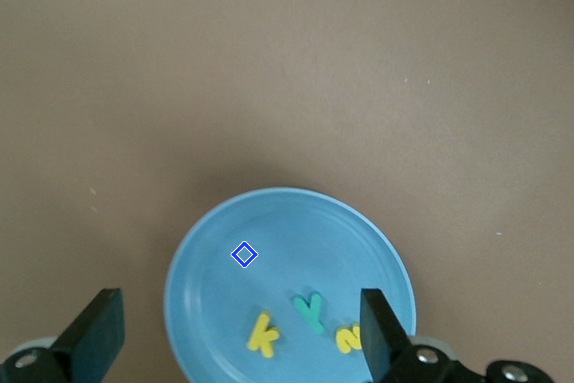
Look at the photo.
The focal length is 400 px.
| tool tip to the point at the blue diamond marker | 17 centimeters. |
